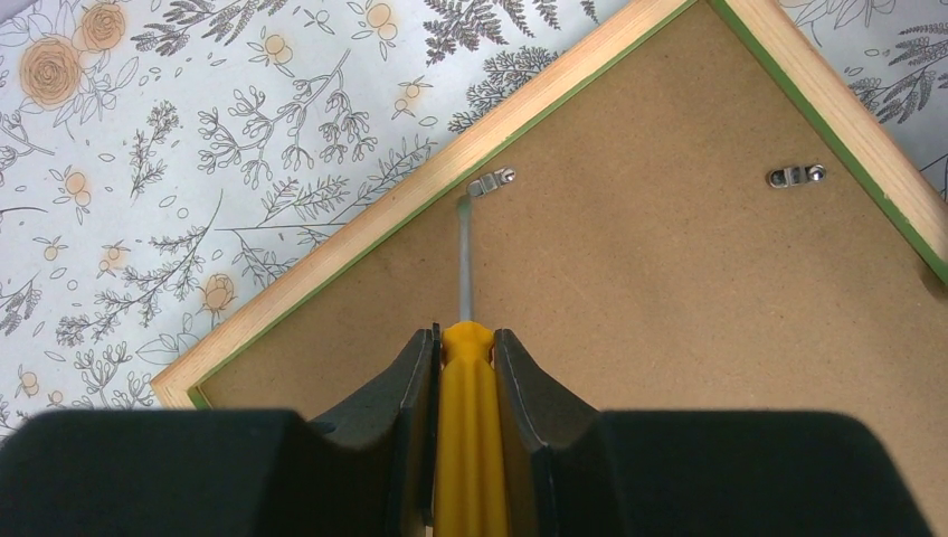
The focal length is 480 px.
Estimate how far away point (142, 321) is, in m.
0.262
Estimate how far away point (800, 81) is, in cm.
19.6
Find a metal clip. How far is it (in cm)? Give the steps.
Position in the image: (499, 178)
Endpoints: (467, 192), (514, 171)
Apparent span = sqrt((514 - 467)^2 + (192 - 171)^2) = 51 px
Real span ≈ 2.4 cm
Depth = focal length * real span / apparent span = 480 * 2.4 / 51 = 22.6 cm
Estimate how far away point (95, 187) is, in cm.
26.6
